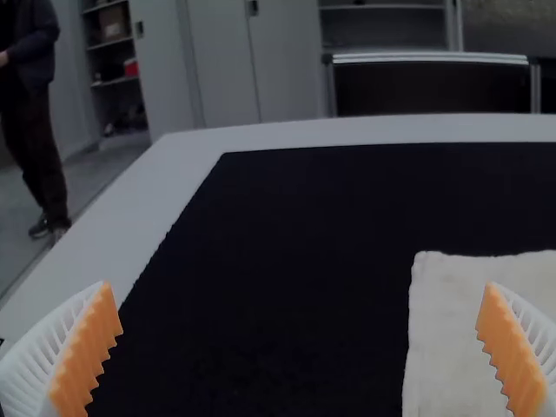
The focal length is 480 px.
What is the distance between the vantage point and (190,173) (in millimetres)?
846

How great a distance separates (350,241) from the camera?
0.557 m

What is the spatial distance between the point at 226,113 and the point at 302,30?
89.6 cm

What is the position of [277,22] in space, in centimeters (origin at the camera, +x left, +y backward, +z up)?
(18.3, -317.6, 139.5)

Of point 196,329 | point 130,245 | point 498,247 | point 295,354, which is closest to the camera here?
point 295,354

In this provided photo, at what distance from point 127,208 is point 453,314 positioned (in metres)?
0.544

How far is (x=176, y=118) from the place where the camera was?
135.64 inches

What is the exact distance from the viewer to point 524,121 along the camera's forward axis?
3.223 ft

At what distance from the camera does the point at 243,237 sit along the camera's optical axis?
1.938ft

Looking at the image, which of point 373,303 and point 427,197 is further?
point 427,197

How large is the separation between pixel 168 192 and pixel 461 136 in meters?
0.567

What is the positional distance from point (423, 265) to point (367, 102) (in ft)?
3.953

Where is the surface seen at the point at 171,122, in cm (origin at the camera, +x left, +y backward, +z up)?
(98.3, -340.5, 70.9)

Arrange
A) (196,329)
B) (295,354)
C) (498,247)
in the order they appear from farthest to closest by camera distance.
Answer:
(498,247)
(196,329)
(295,354)

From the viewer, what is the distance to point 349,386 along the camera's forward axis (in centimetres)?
35.5

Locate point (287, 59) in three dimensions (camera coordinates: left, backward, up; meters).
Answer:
(0.110, -3.305, 1.138)

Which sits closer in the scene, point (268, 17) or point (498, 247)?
point (498, 247)

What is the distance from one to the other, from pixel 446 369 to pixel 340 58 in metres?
1.400

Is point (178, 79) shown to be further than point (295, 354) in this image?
Yes

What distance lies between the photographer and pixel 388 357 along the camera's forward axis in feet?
1.240

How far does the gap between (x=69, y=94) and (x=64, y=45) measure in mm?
431

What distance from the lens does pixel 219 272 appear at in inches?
20.66

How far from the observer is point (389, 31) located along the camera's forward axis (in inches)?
135.88
